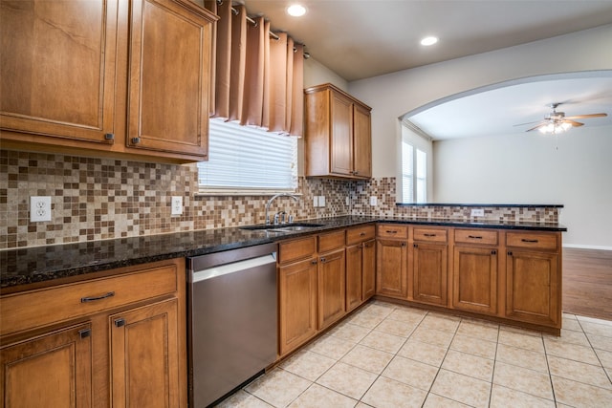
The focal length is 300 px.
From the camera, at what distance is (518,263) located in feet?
8.74

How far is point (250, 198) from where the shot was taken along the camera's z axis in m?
2.60

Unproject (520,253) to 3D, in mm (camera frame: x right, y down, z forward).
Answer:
(1880, 435, 2654)

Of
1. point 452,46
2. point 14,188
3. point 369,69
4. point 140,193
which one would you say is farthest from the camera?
point 369,69

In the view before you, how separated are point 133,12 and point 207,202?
1.21m

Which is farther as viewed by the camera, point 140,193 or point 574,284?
point 574,284

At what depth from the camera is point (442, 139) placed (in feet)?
26.5

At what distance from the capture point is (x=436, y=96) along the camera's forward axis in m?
3.48

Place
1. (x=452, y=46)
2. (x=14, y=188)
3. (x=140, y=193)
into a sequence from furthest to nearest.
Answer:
(x=452, y=46) → (x=140, y=193) → (x=14, y=188)

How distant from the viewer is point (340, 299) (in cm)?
269

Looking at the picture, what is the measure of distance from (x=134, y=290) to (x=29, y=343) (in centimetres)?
35

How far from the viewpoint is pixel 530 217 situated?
9.86 feet

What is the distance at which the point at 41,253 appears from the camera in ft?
4.33

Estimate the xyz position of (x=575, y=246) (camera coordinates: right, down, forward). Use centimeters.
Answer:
(607, 95, 683)

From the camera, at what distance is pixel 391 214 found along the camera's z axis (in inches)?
148

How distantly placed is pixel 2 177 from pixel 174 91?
2.85ft

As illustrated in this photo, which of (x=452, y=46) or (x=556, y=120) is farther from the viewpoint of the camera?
(x=556, y=120)

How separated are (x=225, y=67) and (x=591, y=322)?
385cm

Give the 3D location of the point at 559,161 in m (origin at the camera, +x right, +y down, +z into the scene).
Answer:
(5.74, -0.97, 6.85)

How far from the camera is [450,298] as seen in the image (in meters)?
2.97

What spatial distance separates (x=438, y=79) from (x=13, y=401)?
4.06 metres

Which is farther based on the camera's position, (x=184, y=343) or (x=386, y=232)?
(x=386, y=232)

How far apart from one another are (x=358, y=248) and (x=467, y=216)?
1328 mm
